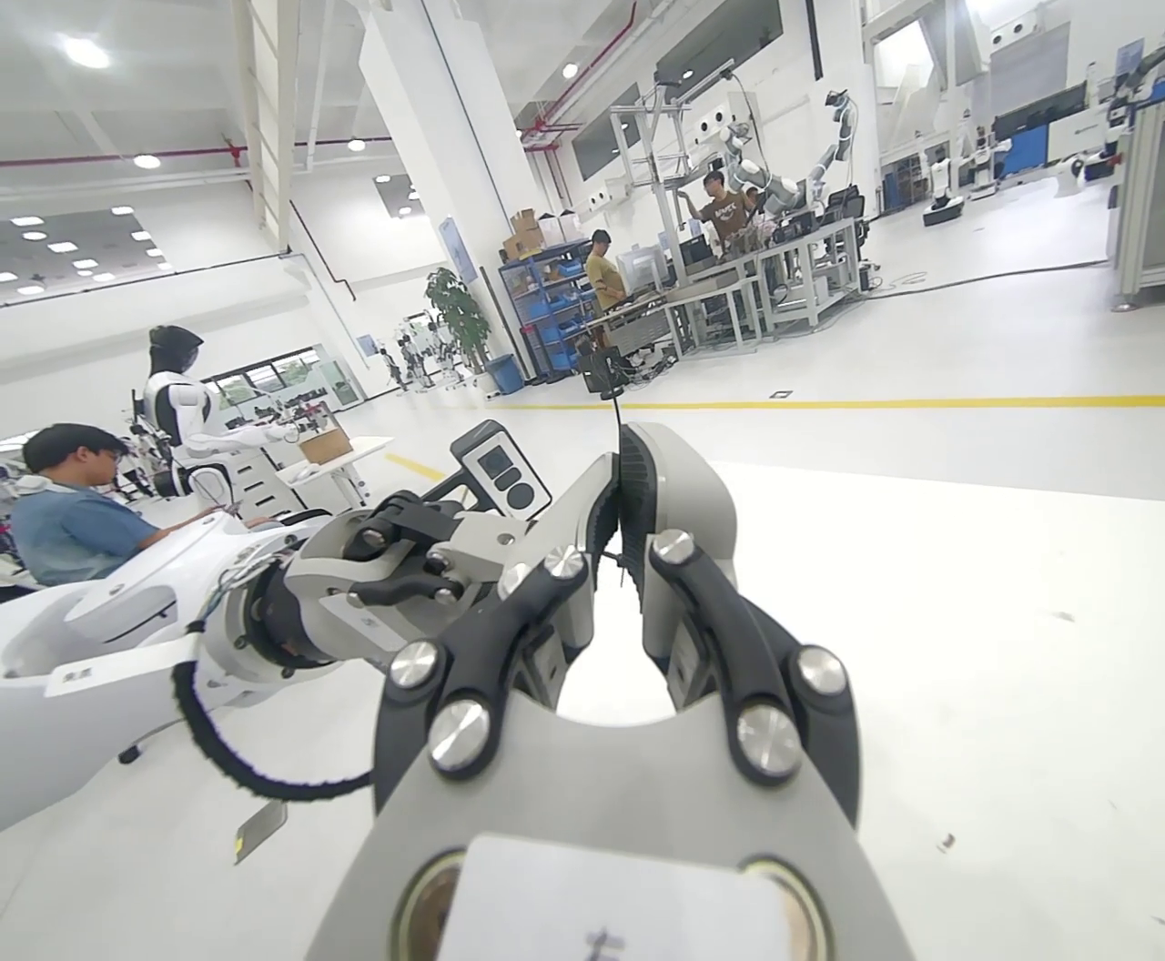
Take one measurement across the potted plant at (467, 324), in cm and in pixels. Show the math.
Actual size ≈ 127.8 cm
Opposite edges: (434, 272), (488, 357)
Size in pixels = sqrt((488 - 434)^2 + (357 - 272)^2) = 101 px
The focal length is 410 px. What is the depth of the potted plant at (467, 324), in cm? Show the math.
Distance from the camera = focal length * actual size / size in pixels = 410 * 127.8 / 101 = 518.8 cm
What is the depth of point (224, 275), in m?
5.83
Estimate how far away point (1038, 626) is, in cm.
32.2
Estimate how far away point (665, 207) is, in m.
4.17
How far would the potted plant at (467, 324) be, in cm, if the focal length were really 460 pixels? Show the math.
Distance from the camera = focal length * actual size / size in pixels = 460 * 127.8 / 101 = 582.1 cm
